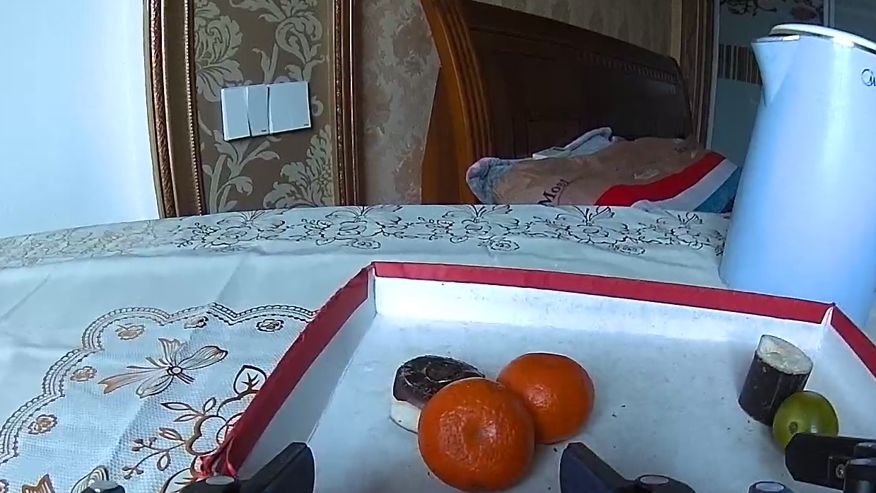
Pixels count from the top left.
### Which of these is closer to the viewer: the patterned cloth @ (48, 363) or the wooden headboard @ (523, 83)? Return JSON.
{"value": "patterned cloth"}

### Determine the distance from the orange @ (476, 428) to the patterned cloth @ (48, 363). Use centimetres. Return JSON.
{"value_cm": 27.5}

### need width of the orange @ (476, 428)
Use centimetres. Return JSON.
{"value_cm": 4.3}

